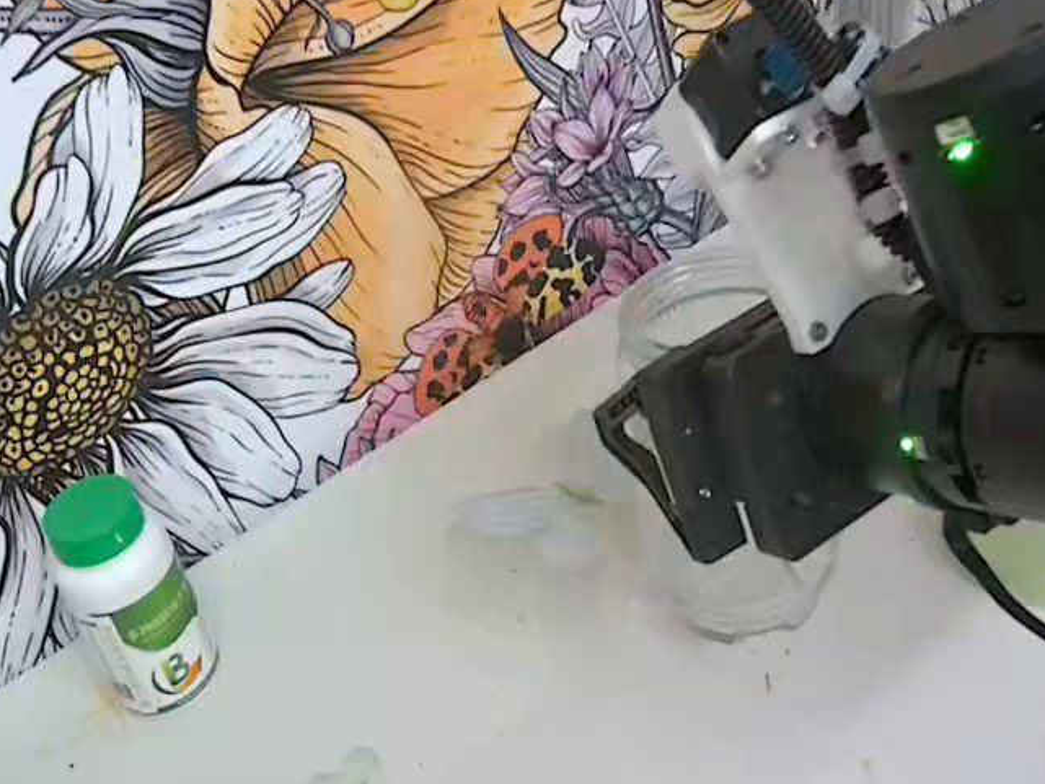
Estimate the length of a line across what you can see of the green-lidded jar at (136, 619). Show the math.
Real size ≈ 10.6 cm
Edge pixels: (79, 483), (174, 707)
Size in the image = √((174 − 79)² + (707 − 483)²) = 243 px
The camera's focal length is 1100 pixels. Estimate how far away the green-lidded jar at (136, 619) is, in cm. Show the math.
Depth = focal length × real size / size in the image = 1100 × 10.6 / 243 = 48.0 cm
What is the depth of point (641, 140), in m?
0.68
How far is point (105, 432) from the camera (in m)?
0.54
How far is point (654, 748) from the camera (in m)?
0.45
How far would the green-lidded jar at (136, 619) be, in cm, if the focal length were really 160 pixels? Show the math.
Depth = focal length × real size / size in the image = 160 × 10.6 / 243 = 7.0 cm
